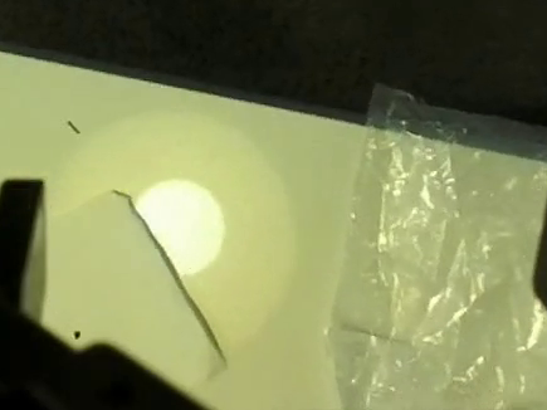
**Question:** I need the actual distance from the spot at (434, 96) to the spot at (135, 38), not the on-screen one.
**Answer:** Around 0.4 m.

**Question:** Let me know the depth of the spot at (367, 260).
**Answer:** Around 0.5 m.

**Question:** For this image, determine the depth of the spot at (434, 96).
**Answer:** Around 1.3 m.

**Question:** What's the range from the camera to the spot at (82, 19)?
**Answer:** Around 1.3 m.

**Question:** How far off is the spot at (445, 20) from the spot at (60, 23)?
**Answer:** Around 0.5 m.

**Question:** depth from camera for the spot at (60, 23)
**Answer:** Around 1.3 m.

